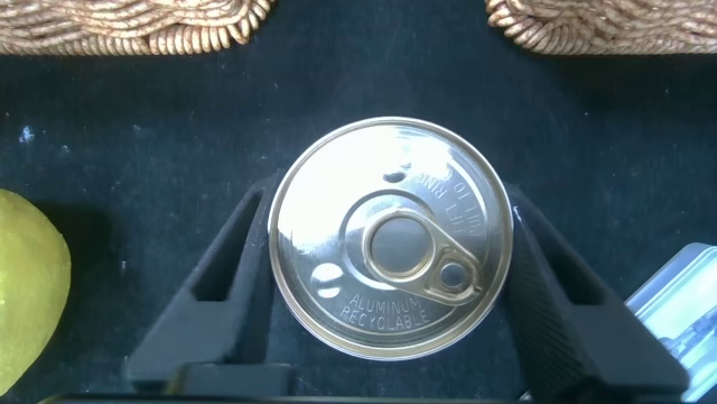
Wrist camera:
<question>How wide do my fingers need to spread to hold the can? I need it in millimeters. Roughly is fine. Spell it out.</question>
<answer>Sixty-nine millimetres.</answer>
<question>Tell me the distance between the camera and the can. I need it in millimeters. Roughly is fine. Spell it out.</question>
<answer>One hundred one millimetres.</answer>
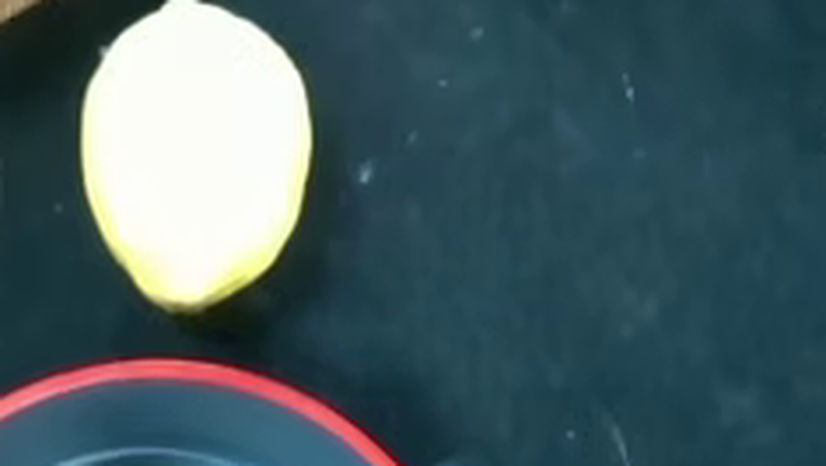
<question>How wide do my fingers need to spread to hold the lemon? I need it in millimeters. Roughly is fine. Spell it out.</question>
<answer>Sixty-seven millimetres.</answer>
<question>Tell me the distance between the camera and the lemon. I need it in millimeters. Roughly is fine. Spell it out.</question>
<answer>Two hundred ninety-nine millimetres.</answer>
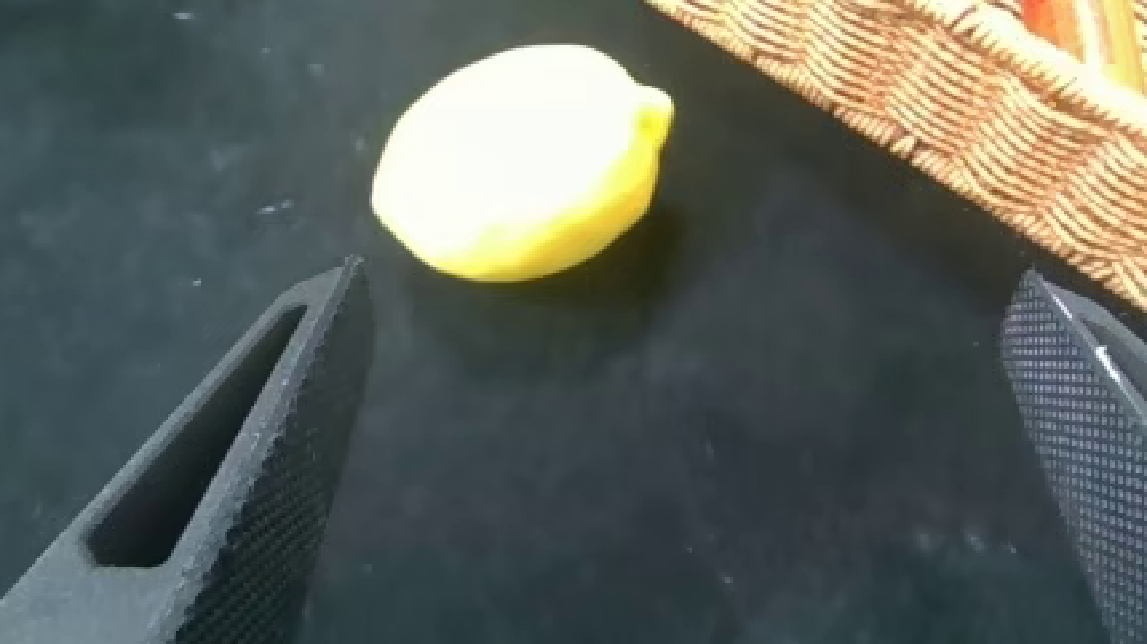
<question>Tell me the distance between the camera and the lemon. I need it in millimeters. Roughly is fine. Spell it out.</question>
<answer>Two hundred thirty-nine millimetres.</answer>
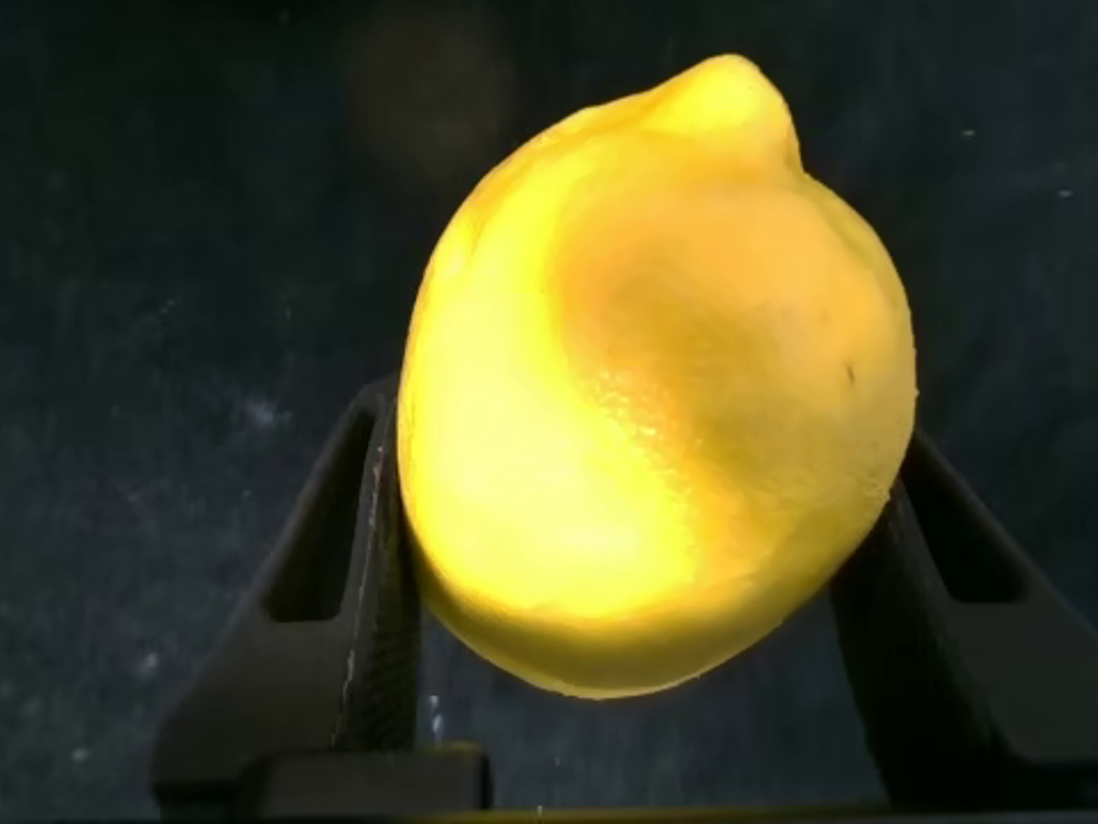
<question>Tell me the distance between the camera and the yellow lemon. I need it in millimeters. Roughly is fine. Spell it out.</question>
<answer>Seventy-three millimetres.</answer>
